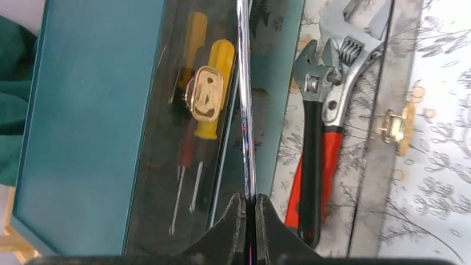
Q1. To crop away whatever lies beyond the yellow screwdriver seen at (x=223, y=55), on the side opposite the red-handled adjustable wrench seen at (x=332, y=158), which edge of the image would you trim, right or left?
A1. left

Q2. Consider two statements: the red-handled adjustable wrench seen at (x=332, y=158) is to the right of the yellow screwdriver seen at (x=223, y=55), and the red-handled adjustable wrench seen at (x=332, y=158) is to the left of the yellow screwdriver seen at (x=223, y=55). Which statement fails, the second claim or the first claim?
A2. the second claim

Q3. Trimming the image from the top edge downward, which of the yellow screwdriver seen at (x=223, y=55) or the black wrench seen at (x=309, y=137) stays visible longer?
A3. the black wrench

